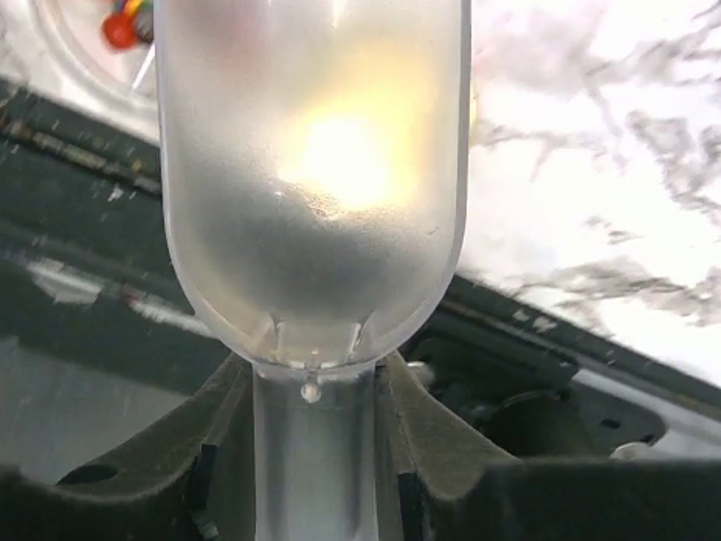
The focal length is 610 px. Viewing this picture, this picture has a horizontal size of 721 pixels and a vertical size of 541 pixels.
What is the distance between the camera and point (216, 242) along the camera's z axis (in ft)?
0.383

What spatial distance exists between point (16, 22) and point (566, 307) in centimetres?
31.4

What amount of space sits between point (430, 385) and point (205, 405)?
11.49 inches

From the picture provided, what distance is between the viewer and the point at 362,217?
0.117m

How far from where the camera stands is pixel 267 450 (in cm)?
12.4

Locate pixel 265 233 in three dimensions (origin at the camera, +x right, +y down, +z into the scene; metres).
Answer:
(-0.018, -0.007, 0.116)

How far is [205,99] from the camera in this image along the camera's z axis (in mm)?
111

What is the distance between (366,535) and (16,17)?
0.820 ft

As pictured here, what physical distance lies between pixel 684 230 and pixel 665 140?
59mm

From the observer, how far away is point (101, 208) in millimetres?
304

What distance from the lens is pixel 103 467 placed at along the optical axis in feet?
0.247

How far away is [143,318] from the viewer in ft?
1.117

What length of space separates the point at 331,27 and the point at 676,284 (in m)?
0.316

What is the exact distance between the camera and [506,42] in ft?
0.888

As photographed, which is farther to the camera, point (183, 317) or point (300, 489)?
point (183, 317)

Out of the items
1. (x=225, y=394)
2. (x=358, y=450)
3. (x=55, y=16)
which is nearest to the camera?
(x=225, y=394)

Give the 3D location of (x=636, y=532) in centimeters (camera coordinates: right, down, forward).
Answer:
(1.4, 1.4, 3.1)

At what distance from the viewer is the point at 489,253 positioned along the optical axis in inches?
13.18

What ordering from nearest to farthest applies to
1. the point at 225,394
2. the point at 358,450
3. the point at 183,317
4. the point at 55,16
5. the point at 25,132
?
the point at 225,394 → the point at 358,450 → the point at 55,16 → the point at 25,132 → the point at 183,317

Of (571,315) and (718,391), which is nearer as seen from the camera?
(571,315)

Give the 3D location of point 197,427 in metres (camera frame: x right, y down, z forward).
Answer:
(-0.025, 0.024, 0.092)

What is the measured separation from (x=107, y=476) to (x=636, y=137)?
298 mm
